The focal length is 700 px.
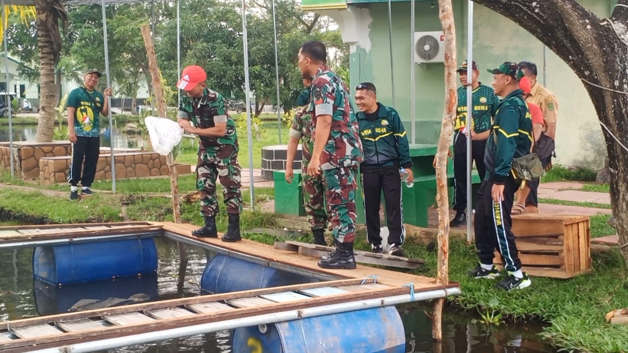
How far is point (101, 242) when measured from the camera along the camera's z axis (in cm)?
730

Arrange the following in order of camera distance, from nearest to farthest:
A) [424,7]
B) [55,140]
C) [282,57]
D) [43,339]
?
1. [43,339]
2. [424,7]
3. [55,140]
4. [282,57]

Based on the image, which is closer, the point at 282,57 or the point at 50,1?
the point at 50,1

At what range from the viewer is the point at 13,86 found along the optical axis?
57.7 meters

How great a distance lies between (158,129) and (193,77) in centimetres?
65

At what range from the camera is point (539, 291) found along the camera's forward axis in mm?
5613

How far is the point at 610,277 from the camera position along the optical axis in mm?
5648

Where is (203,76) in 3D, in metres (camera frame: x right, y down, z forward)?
(-0.98, -0.88, 6.18)

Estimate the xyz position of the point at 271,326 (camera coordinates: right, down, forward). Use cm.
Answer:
(-26, 91, 427)

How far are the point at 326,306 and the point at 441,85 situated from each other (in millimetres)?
8419

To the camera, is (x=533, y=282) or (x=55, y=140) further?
(x=55, y=140)

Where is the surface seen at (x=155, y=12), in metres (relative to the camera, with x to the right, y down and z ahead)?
(-6.50, -6.74, 28.77)

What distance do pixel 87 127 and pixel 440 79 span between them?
231 inches

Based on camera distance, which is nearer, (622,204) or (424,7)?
(622,204)

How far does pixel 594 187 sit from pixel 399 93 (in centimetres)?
371

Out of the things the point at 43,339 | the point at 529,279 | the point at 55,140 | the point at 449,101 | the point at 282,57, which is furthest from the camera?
the point at 282,57

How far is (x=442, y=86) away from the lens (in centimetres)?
1212

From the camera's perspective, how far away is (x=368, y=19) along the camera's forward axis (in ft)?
40.4

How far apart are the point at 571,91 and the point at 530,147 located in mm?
6070

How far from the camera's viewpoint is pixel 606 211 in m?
8.23

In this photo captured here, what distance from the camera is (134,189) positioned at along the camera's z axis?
1126 cm

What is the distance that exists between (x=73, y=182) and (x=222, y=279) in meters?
5.01

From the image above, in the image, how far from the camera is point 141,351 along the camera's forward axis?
16.5 feet
